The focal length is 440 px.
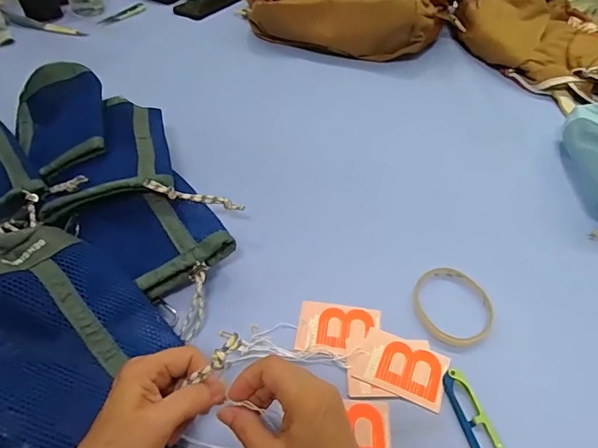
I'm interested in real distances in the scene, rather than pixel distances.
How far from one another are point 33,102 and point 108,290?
358 mm

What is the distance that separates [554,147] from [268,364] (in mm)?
537

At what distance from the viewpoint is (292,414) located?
0.285 meters

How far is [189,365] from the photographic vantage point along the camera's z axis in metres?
0.327

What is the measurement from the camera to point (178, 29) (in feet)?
2.955

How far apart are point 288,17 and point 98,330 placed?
26.23 inches

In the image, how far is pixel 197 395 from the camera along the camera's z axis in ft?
1.005

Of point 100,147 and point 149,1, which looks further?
point 149,1

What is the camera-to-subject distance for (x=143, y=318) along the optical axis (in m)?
0.416

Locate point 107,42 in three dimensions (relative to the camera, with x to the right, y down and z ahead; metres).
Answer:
(-0.360, -0.346, 0.858)

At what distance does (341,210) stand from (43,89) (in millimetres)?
433

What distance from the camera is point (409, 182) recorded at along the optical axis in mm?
603

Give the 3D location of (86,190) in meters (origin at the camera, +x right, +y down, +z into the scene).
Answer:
(-0.219, -0.036, 0.474)

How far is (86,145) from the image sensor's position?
1.722 ft

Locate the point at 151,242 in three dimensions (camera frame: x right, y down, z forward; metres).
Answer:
(-0.150, 0.019, 0.465)

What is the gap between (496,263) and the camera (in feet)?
1.737

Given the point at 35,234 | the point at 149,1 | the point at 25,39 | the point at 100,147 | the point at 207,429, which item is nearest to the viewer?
the point at 207,429

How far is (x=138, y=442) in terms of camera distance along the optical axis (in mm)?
286

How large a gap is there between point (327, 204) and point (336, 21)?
0.411m

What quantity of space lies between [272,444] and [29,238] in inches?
10.74

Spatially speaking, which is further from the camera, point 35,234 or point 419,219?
point 419,219

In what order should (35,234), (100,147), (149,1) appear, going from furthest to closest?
1. (149,1)
2. (100,147)
3. (35,234)

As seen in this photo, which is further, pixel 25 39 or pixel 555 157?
pixel 25 39
